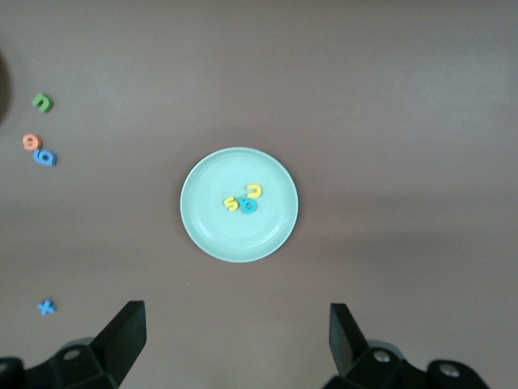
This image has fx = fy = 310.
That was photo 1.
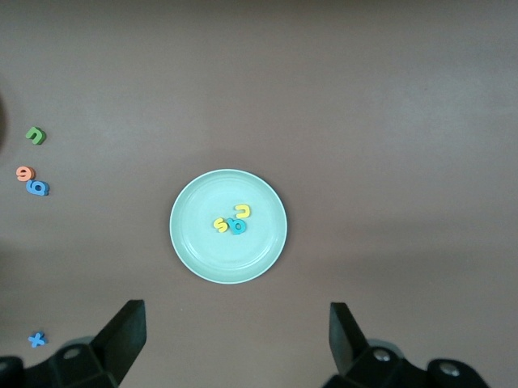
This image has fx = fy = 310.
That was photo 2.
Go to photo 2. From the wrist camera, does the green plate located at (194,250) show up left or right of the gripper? left
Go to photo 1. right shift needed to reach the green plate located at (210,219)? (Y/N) N
